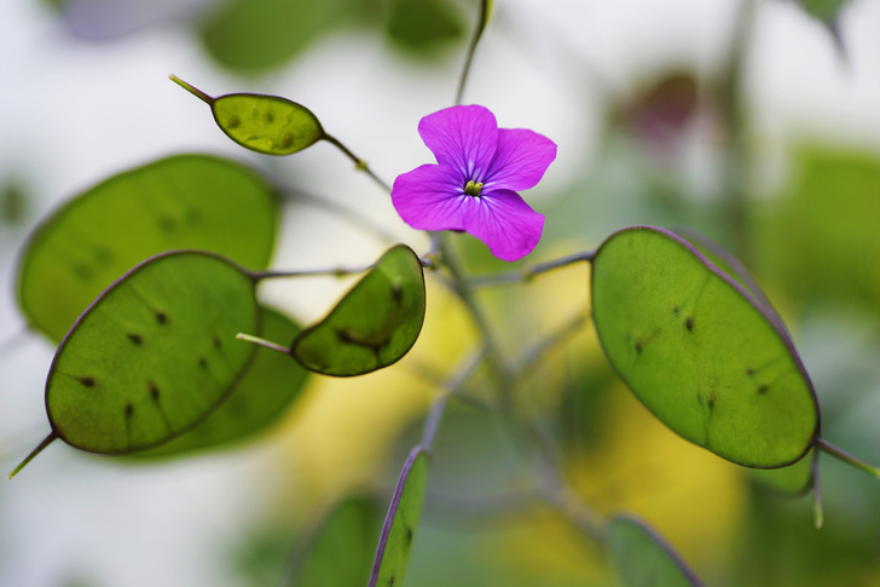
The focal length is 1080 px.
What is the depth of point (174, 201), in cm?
19.1
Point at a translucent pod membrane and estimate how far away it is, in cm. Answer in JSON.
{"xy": [701, 350], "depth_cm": 15.1}
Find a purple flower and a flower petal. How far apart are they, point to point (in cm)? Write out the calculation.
Purple flower: at (476, 180), depth ≈ 16.5 cm
Flower petal: at (503, 224), depth ≈ 15.1 cm
Gap in the image plane ≈ 0.8 cm
Depth gap = 16.5 - 15.1 = 1.4 cm
Total distance = sqrt(gap in the image plane^2 + depth gap^2) = sqrt(0.8^2 + 1.4^2) = 1.6 cm
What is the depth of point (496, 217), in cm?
15.2
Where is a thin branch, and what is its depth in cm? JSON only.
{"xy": [530, 270], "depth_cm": 17.7}
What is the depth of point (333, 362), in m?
0.147
